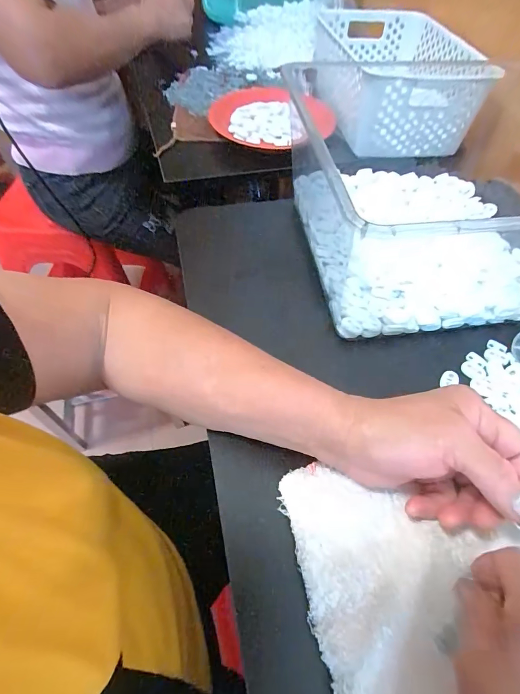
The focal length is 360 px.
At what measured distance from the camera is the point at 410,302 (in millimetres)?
356

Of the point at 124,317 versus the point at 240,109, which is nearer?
the point at 124,317

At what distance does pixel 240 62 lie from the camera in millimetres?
748

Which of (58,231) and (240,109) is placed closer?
(240,109)

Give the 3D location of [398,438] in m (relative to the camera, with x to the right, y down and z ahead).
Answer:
(0.081, 0.054, 0.202)

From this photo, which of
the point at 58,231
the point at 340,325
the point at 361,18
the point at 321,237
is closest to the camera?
the point at 340,325

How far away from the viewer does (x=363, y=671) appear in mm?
186

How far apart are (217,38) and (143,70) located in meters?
0.325

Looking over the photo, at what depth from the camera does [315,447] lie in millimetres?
235

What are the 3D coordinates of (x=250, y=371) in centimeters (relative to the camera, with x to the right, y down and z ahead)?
(-0.6, 1.8, 25.2)

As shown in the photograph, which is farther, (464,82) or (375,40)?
(375,40)

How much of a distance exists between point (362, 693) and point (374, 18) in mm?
938

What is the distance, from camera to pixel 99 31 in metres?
0.614

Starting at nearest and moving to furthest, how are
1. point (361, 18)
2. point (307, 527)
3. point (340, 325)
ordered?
1. point (307, 527)
2. point (340, 325)
3. point (361, 18)

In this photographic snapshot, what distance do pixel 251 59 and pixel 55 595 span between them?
3.111ft

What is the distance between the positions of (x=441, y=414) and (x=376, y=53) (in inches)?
32.65

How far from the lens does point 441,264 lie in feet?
1.240

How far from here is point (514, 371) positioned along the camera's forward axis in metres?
0.322

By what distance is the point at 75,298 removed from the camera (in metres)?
0.288

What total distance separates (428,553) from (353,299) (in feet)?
0.756

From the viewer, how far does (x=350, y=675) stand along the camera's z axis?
0.610ft

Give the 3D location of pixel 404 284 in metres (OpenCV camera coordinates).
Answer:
(0.150, -0.063, 0.366)

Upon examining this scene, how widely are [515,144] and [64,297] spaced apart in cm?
63.6
